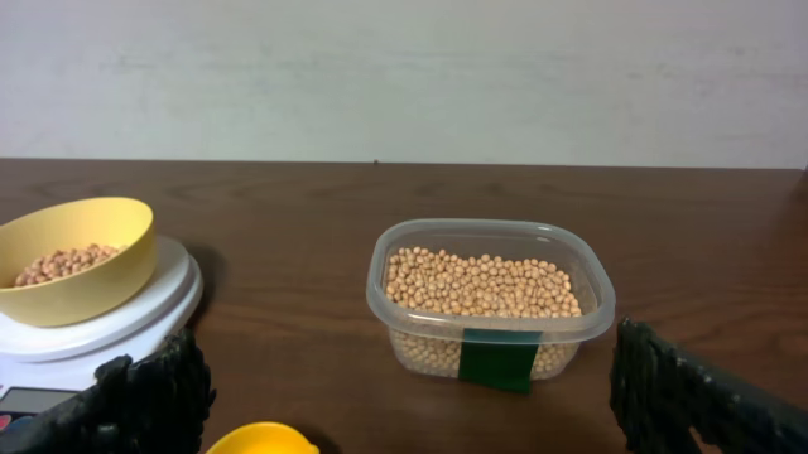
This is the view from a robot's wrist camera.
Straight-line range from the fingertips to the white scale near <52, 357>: 11.7in.
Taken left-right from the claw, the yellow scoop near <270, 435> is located 2.8in to the left.
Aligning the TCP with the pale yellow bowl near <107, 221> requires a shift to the left.
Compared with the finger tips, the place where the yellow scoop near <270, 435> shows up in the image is lower.
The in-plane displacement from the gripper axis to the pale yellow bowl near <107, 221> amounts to 9.7in to the left and 2.7in down.
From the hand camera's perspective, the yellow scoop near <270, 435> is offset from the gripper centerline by 4.9in down.
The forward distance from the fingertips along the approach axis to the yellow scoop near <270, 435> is 3.2in.
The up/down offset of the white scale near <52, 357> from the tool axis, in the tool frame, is 4.8in down.
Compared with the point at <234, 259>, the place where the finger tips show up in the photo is lower.
